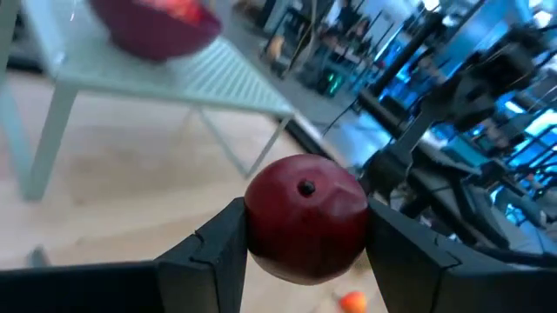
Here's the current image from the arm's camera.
<question>Checking: how far is the ball at pixel (306, 216) from my camera right now?</question>
<answer>8.7 cm</answer>
<question>What is the distance between the camera and the surface at (241, 149)?</question>
<answer>59.2 cm</answer>
<question>Is the surface at (310, 115) more than 720 cm from where the picture was taken?</question>
<answer>Nope</answer>
<question>Identify whichever of the surface at (385, 36) and the surface at (252, 293) lies farther from the camera.</question>
<answer>The surface at (385, 36)</answer>
<question>Measure the straight-line distance from the ball at pixel (306, 216) to the surface at (310, 115).</question>
<answer>387.6 cm</answer>
